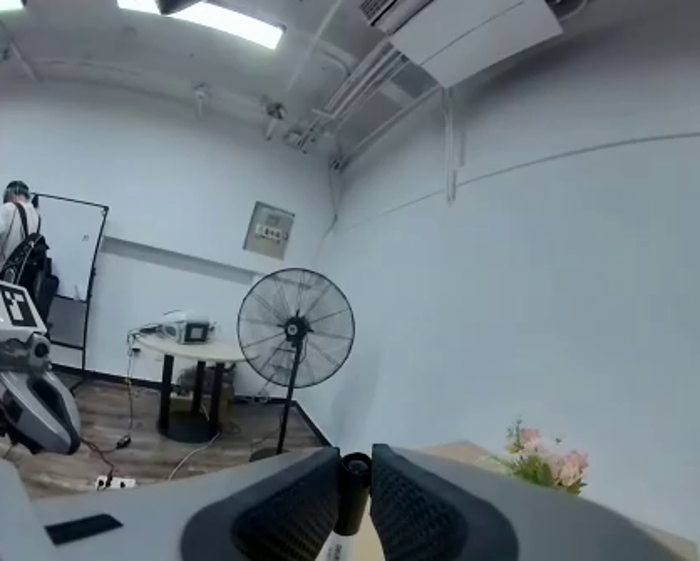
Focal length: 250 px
The camera sees pixel (203, 171) at a depth of 2.3 metres.
Checking pixel (255, 313) against pixel (391, 203), the one with less depth is pixel (255, 313).
Pixel (344, 153) appears at a camera distance of 2.9 metres.
distance from pixel (441, 226) to pixel (203, 171) is roughly 2.3 metres
